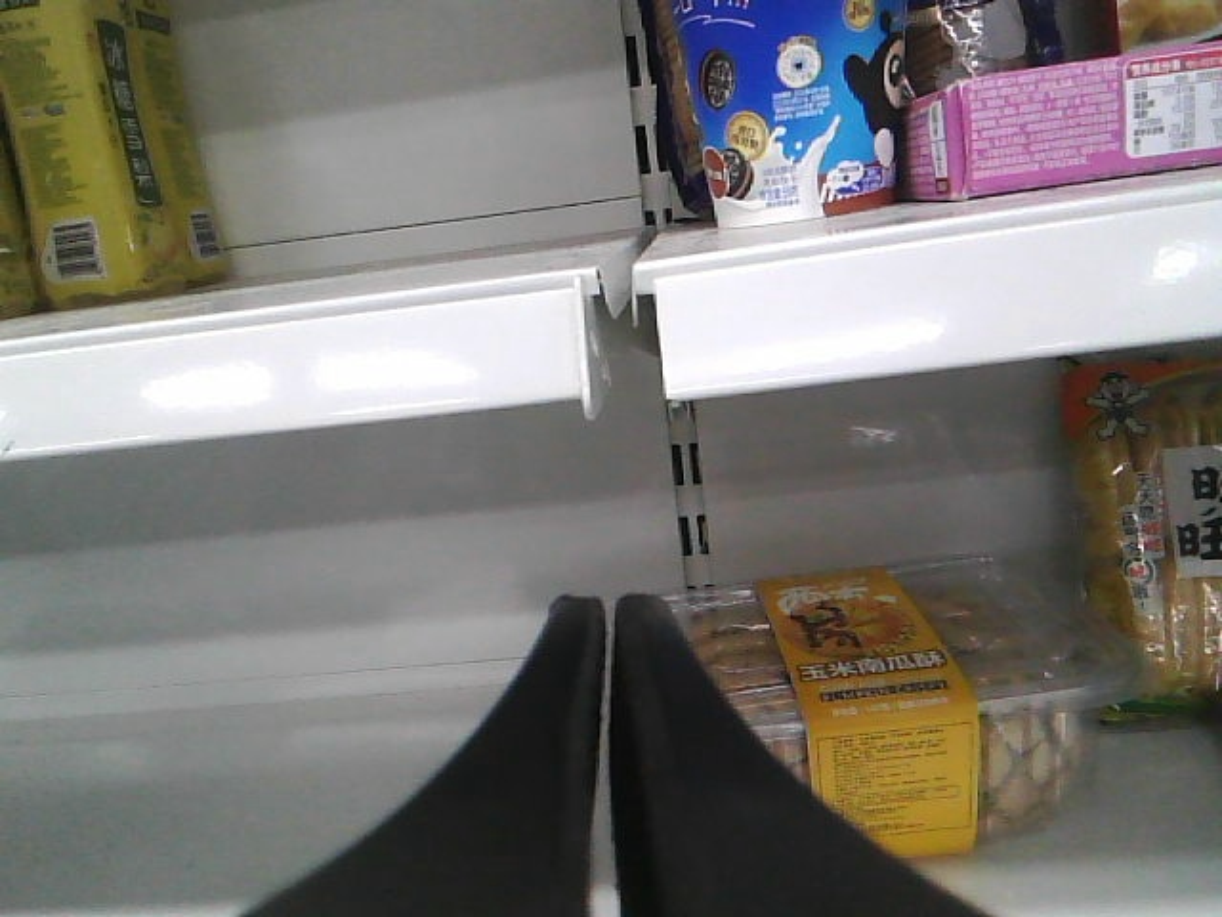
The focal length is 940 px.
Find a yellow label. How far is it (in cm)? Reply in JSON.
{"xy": [879, 705], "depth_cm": 39.7}
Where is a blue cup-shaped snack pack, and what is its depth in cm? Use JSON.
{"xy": [793, 94], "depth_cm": 31.7}
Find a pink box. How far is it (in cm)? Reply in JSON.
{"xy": [1072, 127], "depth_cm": 27.9}
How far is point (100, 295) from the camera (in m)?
0.474
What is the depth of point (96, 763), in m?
0.634
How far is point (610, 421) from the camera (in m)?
0.593
